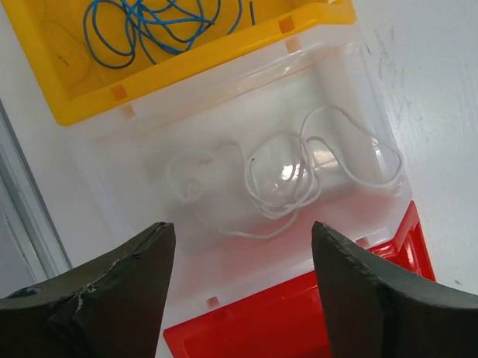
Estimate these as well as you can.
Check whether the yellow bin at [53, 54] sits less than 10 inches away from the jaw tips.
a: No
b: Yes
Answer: b
